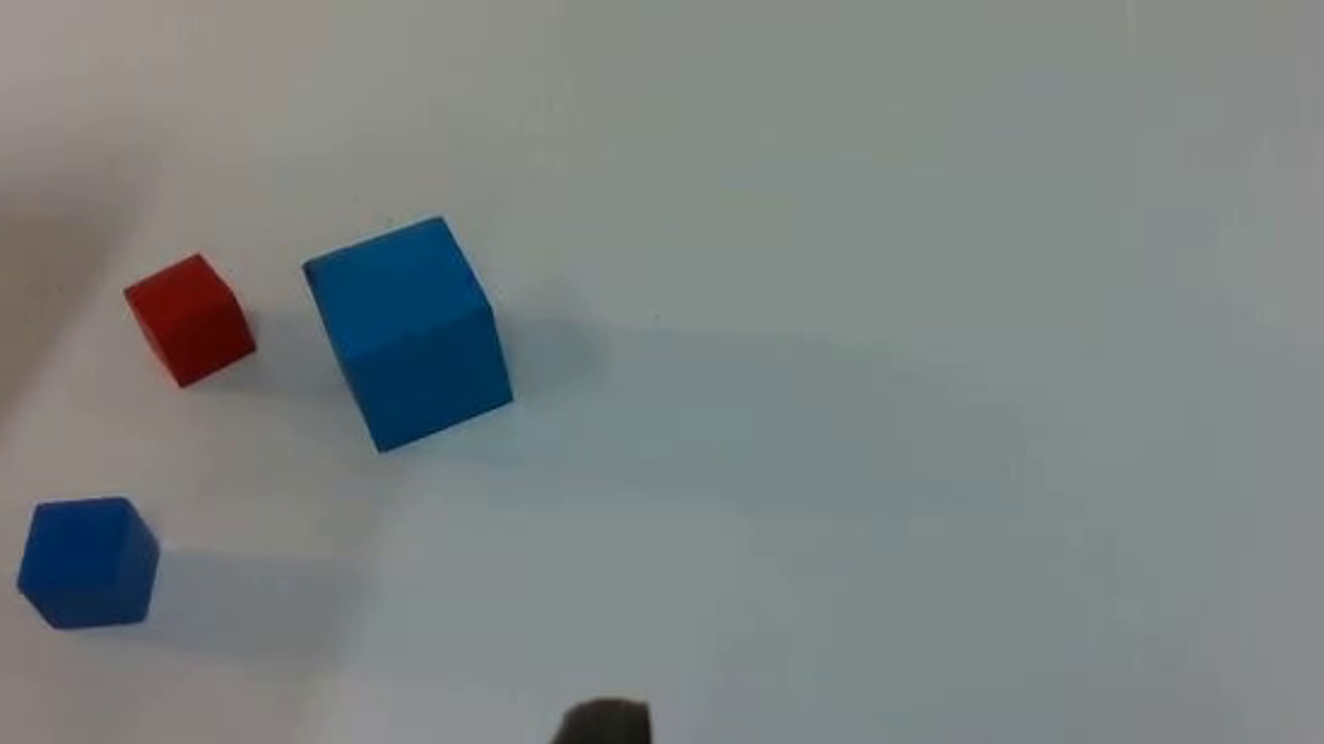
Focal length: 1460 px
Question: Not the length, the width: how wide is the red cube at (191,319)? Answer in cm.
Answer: 3.2

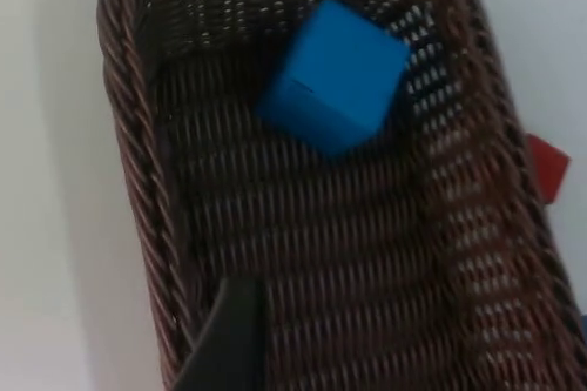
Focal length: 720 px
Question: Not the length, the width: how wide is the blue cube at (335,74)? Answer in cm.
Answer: 5.4

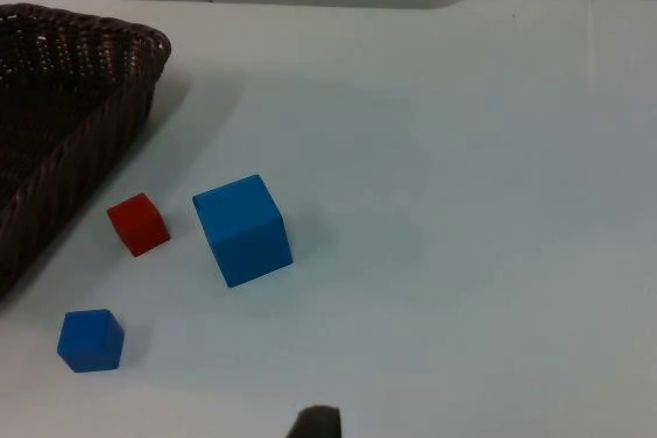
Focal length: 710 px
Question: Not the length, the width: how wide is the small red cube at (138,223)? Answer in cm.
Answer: 3.2

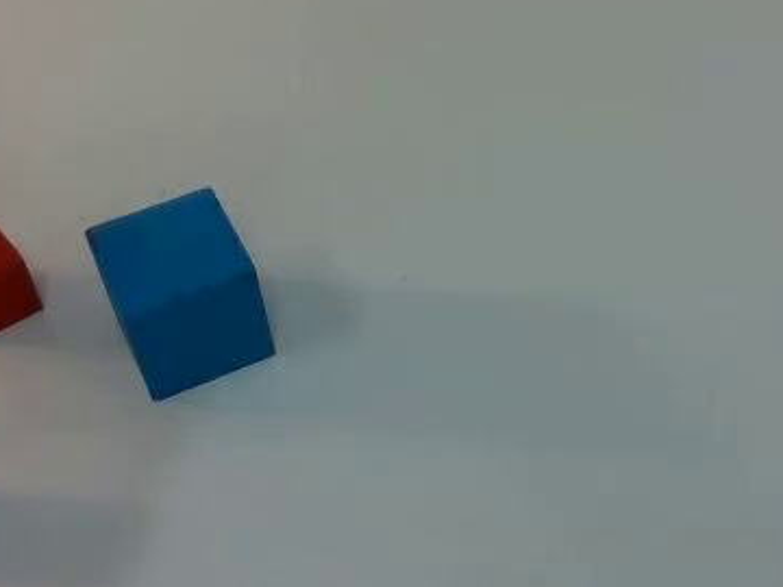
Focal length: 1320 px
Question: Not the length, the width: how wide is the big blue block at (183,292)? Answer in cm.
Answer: 5.0

